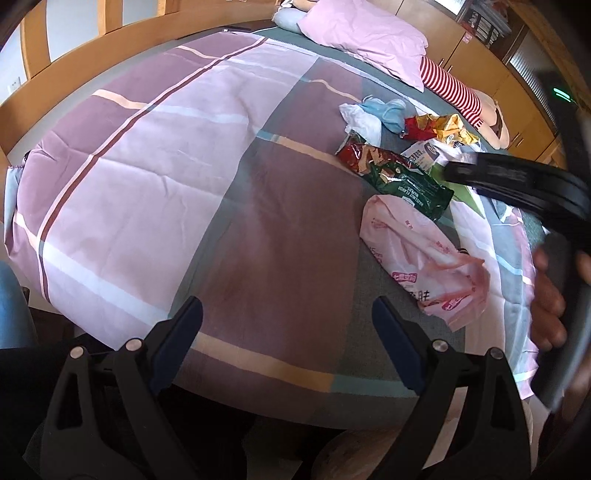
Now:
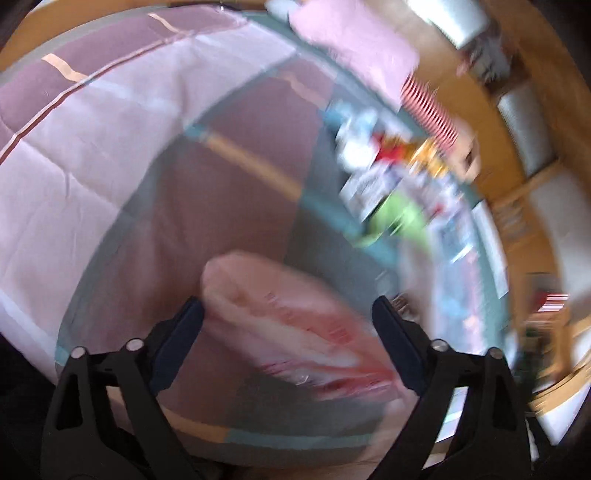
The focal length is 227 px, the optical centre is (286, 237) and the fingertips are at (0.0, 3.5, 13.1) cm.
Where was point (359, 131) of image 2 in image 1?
[395, 115]
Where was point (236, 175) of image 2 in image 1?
[310, 162]
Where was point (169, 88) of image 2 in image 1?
[229, 104]
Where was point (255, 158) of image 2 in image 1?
[321, 147]
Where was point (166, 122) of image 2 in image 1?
[238, 130]
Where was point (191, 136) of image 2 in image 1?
[264, 137]
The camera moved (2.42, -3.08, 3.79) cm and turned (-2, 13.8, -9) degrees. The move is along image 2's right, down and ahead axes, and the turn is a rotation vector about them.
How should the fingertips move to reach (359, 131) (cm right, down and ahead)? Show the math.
In image 1: (395, 115)
Lens distortion: too large to triangulate
Estimated depth ~ 27.3 cm
Right of the camera ~ 10.0 cm
Down from the camera ~ -14.3 cm
Offset = (right, down, depth) - fingertips = (10.0, -14.3, 27.3) - (0.0, 3.5, 13.1) = (10.0, -17.8, 14.2) cm
Between the fingers? no
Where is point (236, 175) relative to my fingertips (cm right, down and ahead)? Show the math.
In image 1: (310, 162)
Lens distortion: too large to triangulate
Estimated depth ~ 18.0 cm
Right of the camera ~ -4.1 cm
Down from the camera ~ -5.1 cm
Offset = (right, down, depth) - fingertips = (-4.1, -5.1, 18.0) - (0.0, 3.5, 13.1) = (-4.1, -8.6, 4.9) cm
Between the fingers? no
